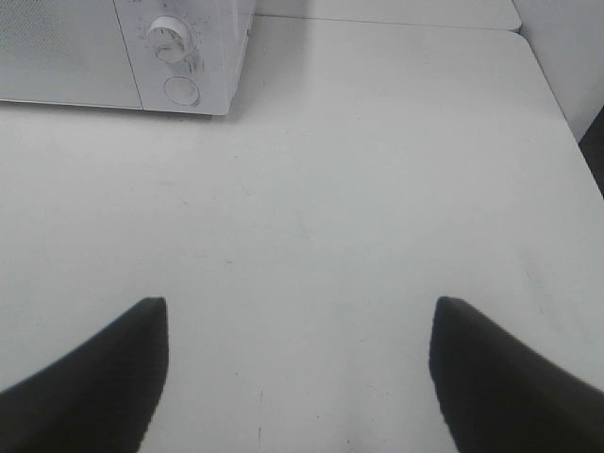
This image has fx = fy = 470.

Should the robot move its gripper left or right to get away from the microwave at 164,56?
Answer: Right.
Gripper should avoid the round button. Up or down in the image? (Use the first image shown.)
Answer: Down.
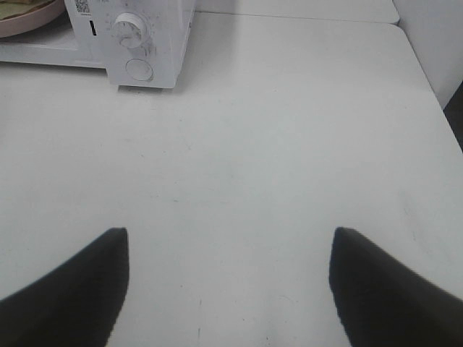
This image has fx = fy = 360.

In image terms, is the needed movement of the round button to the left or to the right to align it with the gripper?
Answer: Right.
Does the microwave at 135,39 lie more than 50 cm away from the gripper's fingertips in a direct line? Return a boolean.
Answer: False
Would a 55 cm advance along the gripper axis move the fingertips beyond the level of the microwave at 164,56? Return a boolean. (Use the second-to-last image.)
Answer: True
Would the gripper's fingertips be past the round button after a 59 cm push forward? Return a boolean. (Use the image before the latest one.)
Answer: True
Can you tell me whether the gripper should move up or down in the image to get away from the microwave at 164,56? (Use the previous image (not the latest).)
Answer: Down.
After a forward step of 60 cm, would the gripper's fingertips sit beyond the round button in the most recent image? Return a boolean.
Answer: True
